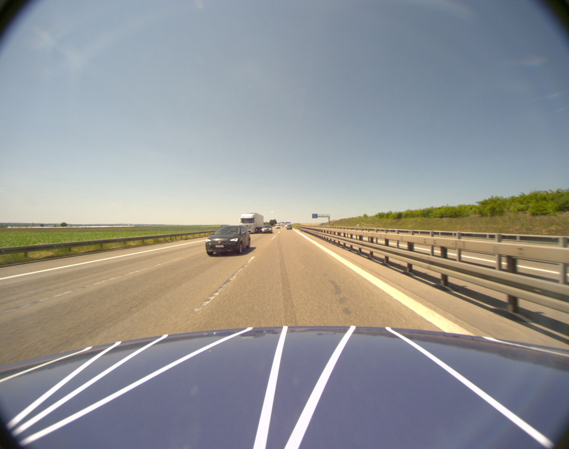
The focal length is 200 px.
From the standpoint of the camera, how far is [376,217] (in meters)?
74.7

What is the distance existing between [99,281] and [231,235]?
722 centimetres

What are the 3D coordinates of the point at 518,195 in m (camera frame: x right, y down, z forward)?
(33.63, -4.54, 28.87)

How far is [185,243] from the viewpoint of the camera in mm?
20474

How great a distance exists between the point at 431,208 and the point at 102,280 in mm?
55831

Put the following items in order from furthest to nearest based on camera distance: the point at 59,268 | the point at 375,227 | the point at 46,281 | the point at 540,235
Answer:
1. the point at 375,227
2. the point at 540,235
3. the point at 59,268
4. the point at 46,281

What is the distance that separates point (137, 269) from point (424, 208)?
6704 cm

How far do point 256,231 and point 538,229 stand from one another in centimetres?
3774

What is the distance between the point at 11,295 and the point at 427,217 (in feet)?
190

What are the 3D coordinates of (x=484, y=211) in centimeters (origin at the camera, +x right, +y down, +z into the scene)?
(3214, -238, 3224)

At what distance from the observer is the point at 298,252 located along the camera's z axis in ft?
38.3

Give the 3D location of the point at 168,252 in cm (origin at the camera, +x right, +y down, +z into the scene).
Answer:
(-802, 174, 1366)

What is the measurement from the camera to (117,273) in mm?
7651

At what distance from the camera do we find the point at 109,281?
6435 mm

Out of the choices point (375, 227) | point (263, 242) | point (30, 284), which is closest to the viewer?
point (30, 284)

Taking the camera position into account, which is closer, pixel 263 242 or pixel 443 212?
pixel 263 242

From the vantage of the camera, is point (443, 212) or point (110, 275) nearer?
point (110, 275)

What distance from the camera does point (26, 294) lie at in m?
5.31

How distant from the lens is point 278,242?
710 inches

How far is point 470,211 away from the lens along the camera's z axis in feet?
120

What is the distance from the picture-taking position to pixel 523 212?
27739 mm

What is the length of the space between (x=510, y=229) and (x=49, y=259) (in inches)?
1737

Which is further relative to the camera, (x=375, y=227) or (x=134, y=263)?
(x=375, y=227)
